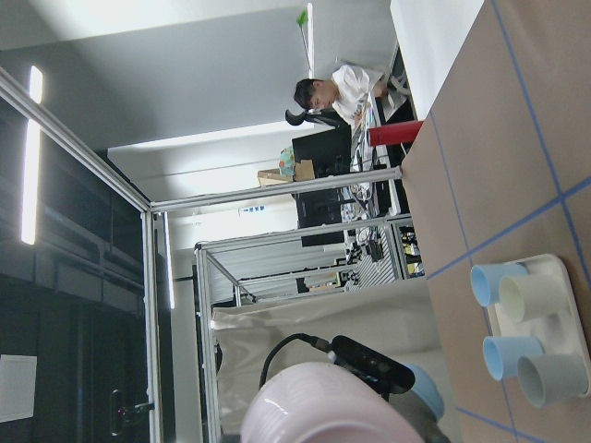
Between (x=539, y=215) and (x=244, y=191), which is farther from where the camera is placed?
(x=244, y=191)

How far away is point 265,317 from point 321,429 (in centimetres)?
181.4

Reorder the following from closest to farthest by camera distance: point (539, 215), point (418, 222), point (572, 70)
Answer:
point (572, 70) < point (539, 215) < point (418, 222)

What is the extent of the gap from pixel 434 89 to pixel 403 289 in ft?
3.058

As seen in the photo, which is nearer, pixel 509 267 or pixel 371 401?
pixel 371 401

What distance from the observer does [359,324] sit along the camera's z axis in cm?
193.8

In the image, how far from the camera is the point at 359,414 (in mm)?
205

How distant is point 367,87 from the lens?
2528 mm

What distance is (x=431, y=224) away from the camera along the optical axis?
1.288m

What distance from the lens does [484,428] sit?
110.0 cm

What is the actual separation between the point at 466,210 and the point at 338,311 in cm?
104.4

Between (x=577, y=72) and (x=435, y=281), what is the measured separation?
2.804 feet

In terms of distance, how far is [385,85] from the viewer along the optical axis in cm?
252.5

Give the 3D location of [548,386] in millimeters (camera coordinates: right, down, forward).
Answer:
(372, 246, 630)

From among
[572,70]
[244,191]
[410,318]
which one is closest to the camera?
[572,70]

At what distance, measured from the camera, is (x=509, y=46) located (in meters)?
0.737

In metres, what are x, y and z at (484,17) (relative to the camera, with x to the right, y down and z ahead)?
(0.354, -0.383, 0.802)

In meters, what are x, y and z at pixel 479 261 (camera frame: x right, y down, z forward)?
(0.424, 0.096, 0.988)

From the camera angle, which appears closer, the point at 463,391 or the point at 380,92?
the point at 463,391

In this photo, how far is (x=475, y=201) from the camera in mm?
964

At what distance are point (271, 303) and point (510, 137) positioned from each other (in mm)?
1454

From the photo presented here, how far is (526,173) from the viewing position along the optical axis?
741mm

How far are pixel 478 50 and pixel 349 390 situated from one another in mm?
826
